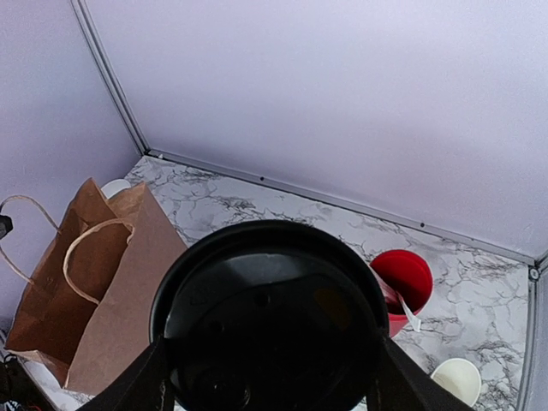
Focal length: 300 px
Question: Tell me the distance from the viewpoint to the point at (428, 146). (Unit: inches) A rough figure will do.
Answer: 19 in

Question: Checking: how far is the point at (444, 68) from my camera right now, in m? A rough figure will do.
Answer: 0.36 m

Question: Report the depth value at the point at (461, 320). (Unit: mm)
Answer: 452 mm

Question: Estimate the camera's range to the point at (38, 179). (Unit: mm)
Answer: 601 mm

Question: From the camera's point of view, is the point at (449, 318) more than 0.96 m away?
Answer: no

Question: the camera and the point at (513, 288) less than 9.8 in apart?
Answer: no

